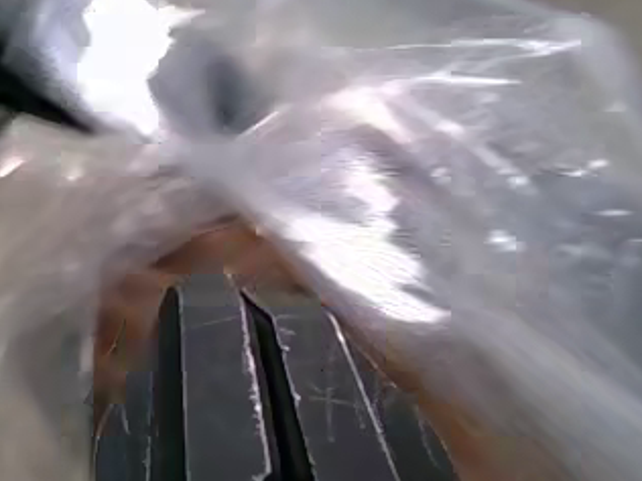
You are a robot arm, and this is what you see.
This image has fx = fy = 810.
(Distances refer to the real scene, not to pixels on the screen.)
The distance of the spot at (244,477) from the spot at (234,309) is about 1.0 inches.
The distance from the camera to the spot at (244,477) is 2.5 inches.
Taking depth into account, the spot at (387,471) and the spot at (179,453) are 0.7 inches apart.
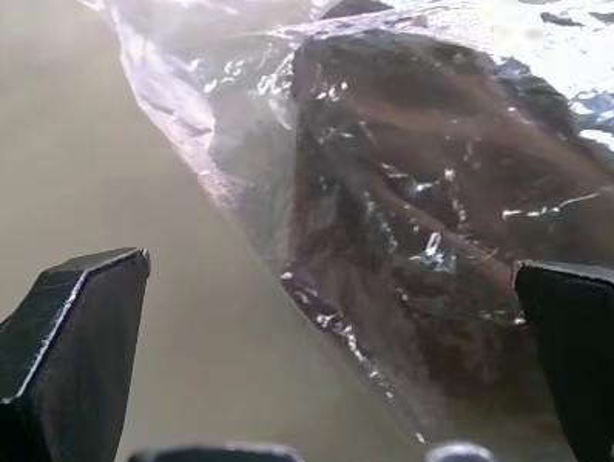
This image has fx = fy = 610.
The distance of the spot at (425,221) from the spot at (588,122) is about 1.3 inches.
The distance from the camera to the spot at (588,122) is 4.2 inches.
Taking depth into account, the spot at (486,198) and the spot at (482,326) are 0.9 inches apart.
